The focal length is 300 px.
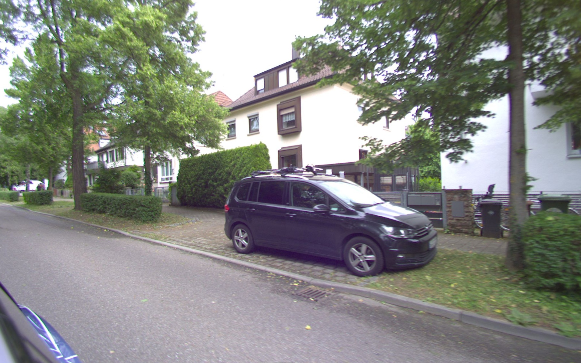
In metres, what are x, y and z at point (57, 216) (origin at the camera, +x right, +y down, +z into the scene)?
(-11.24, 1.73, 14.87)

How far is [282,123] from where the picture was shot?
61.2ft

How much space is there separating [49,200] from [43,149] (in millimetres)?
3659

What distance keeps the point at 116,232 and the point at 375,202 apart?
8.43 metres

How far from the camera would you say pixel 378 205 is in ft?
17.2

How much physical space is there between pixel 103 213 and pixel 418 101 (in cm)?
1376

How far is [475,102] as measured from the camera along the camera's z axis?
4100mm

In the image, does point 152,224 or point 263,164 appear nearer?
point 152,224

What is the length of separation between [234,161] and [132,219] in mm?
4841

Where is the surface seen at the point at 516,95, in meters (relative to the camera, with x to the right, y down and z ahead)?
(3.09, -1.10, 4.04)

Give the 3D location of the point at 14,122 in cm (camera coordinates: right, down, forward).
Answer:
(-1953, -410, 2175)

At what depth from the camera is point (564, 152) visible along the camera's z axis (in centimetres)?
839

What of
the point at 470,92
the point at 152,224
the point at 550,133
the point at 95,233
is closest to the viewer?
the point at 470,92

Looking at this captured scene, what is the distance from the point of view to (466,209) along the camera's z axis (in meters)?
7.56

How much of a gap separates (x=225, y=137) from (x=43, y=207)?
1789 centimetres

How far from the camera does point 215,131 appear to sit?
11.8 m

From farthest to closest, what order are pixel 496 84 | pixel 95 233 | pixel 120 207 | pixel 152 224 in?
1. pixel 120 207
2. pixel 152 224
3. pixel 95 233
4. pixel 496 84

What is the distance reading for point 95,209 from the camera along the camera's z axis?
45.5ft

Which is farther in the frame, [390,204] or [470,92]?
[390,204]

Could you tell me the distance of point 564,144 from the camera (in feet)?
27.4

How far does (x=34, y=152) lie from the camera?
21.0m

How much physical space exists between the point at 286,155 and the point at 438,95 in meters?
13.7
